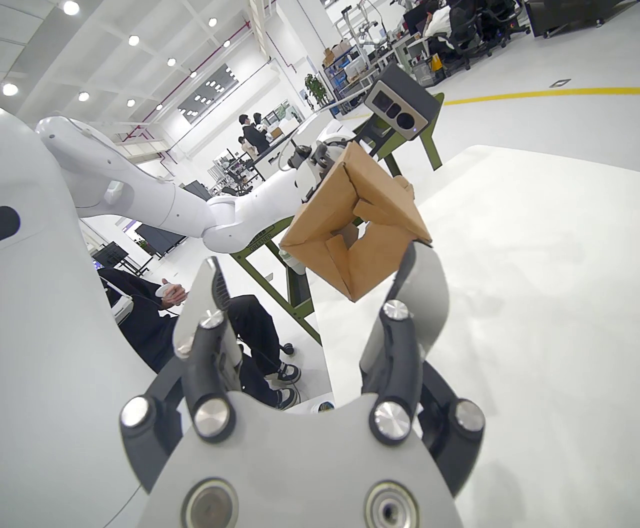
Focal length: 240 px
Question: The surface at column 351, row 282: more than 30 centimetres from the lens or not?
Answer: no

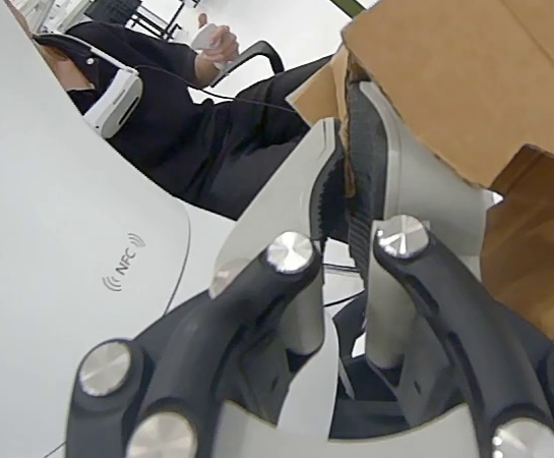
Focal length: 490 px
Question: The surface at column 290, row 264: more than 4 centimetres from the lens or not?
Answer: yes

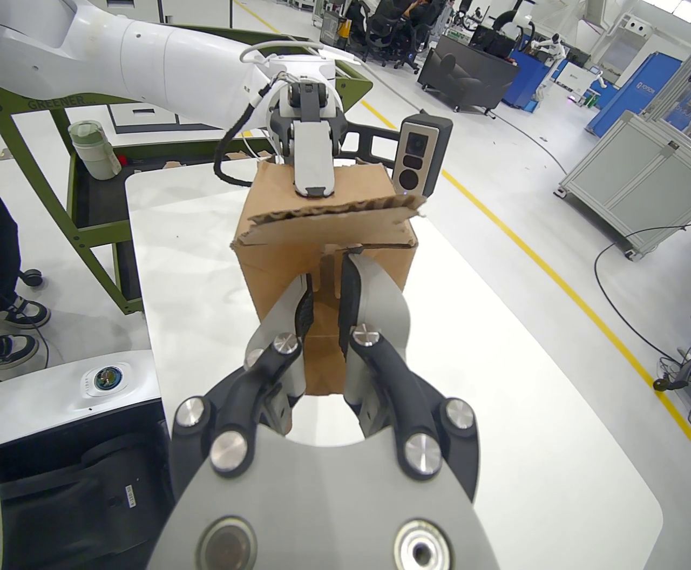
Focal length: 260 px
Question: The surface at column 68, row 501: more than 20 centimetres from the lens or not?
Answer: yes

